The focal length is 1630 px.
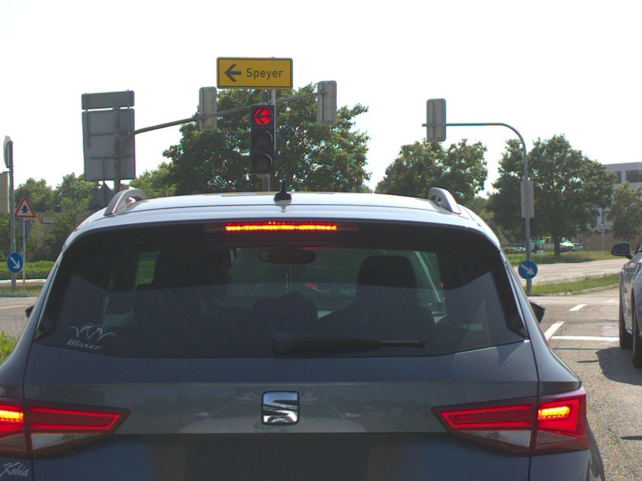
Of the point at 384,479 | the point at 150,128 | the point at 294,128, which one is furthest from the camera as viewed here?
the point at 294,128

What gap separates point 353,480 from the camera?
405 cm

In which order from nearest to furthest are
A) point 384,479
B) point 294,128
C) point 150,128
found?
point 384,479, point 150,128, point 294,128

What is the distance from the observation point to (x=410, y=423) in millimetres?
3962

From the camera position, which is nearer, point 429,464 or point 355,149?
point 429,464

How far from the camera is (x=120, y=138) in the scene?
52685 mm

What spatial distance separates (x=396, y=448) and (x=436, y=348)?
0.89 ft

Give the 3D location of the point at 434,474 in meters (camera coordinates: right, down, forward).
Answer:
(0.28, 0.57, 4.01)

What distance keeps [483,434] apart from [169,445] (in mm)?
780

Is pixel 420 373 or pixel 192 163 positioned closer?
pixel 420 373

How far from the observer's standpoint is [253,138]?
6719cm

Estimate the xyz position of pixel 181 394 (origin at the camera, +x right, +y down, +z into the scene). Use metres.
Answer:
(-0.34, 0.37, 3.94)

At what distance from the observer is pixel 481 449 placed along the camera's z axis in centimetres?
412

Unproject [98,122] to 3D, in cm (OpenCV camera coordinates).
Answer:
(-724, -381, 5295)

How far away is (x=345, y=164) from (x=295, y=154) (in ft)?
9.27

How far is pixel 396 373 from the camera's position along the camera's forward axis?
157 inches

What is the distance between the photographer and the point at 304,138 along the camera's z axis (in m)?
67.4

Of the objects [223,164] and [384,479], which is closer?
[384,479]

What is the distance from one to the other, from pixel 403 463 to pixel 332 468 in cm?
18

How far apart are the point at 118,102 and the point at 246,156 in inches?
587

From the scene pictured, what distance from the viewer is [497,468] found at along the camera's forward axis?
13.1 feet

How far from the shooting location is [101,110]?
52980 millimetres

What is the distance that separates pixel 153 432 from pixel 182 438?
0.08m
